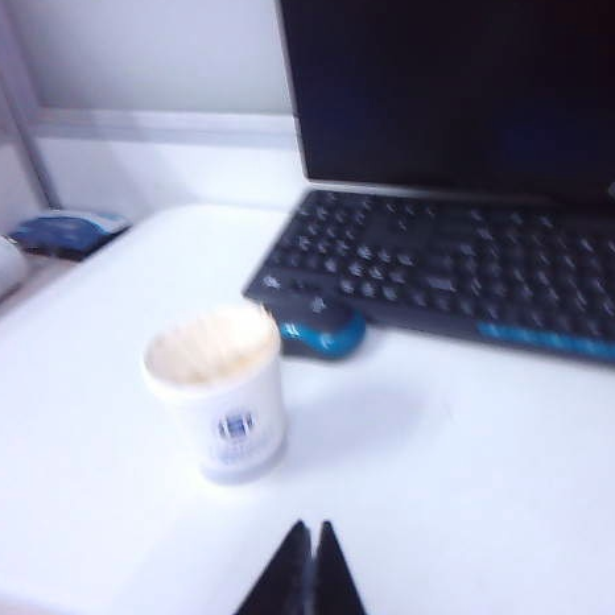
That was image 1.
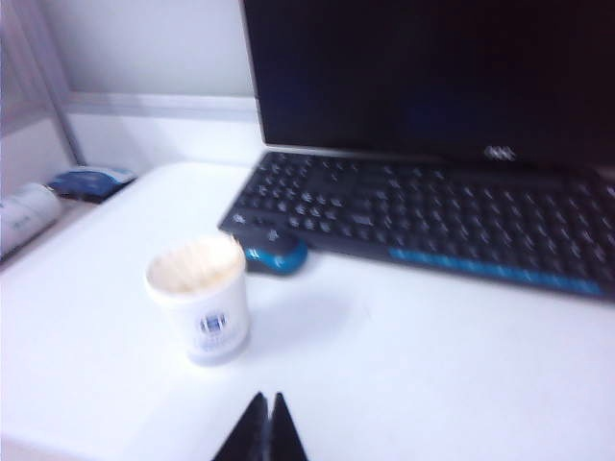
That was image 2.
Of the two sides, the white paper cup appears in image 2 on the left.
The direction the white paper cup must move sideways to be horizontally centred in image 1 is right.
